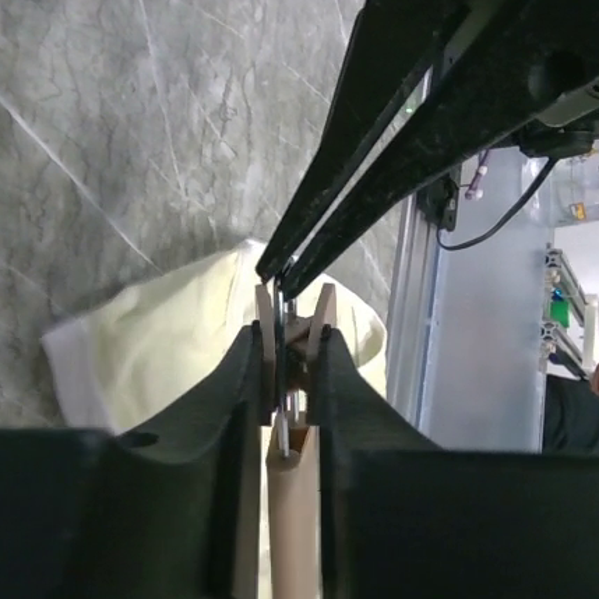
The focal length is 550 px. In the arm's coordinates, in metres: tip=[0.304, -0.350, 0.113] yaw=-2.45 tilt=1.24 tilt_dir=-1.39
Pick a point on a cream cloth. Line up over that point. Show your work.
Cream cloth: at (127, 358)
Spot straight below the gripper: (86, 331)
Gap right in the image ≈ 0.019 m
Gap up in the image ≈ -0.011 m
Image right, in the arm's axes = (cos(yaw), sin(yaw)) = (cos(-2.45), sin(-2.45)) = (-0.770, -0.638)
Image up, in the arm's axes = (-sin(yaw), cos(yaw)) = (0.638, -0.770)
Move = gap right × image right + gap up × image up = 0.019 × (-0.770, -0.638) + (-0.011) × (0.638, -0.770) = (-0.022, -0.004) m
New position = tip + move = (0.304, -0.350) + (-0.022, -0.004) = (0.282, -0.354) m
Length of the move = √((-0.022)² + (-0.004)²) = 0.022 m
Lined up to begin with (within 0.02 m)? 0.022 ≥ 0.02, so no
